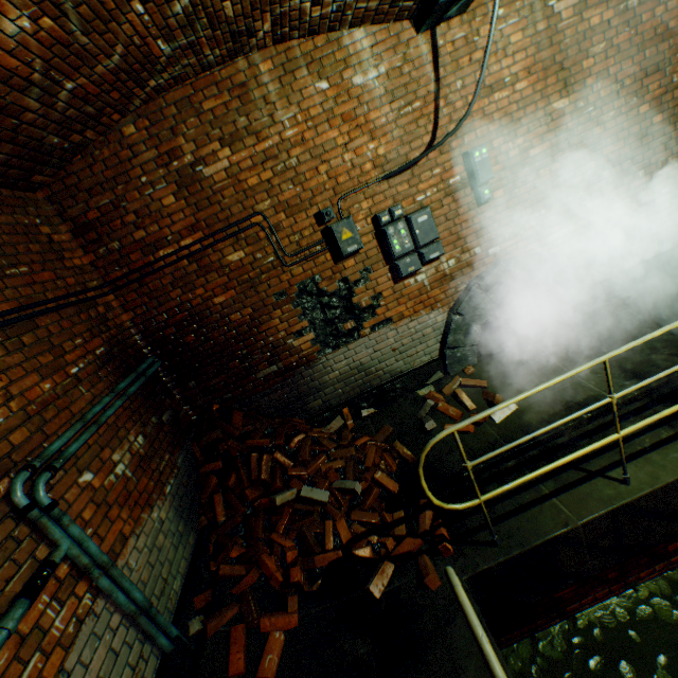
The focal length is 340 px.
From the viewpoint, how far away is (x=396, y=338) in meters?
4.61

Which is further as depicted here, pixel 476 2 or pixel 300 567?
pixel 476 2

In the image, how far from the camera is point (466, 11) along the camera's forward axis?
3609mm

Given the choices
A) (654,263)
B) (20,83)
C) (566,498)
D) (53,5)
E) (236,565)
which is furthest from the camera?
(654,263)

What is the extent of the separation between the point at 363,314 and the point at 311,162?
1885mm

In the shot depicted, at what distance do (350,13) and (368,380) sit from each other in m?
3.99

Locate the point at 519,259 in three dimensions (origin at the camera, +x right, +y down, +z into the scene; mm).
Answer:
(2296, -1017, 4309)

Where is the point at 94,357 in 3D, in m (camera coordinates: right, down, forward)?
(-2.37, 0.18, 3.30)

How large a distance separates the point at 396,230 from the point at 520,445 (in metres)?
2.75

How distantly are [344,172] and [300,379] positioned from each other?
8.64 feet

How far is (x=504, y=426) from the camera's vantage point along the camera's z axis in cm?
391

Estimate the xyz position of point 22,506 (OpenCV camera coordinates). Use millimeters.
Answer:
(-1902, 1010, 2039)

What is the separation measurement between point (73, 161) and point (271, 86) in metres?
2.20

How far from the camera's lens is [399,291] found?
442 cm

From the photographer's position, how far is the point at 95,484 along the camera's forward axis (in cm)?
268

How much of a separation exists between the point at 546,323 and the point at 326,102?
157 inches

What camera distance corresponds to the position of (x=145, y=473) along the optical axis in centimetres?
325

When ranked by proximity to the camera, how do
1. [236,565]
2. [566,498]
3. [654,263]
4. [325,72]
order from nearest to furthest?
[566,498] < [236,565] < [325,72] < [654,263]

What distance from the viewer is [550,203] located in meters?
4.35

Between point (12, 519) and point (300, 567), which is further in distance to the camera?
point (300, 567)

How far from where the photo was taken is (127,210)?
3.72 m

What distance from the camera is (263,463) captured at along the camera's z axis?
414cm
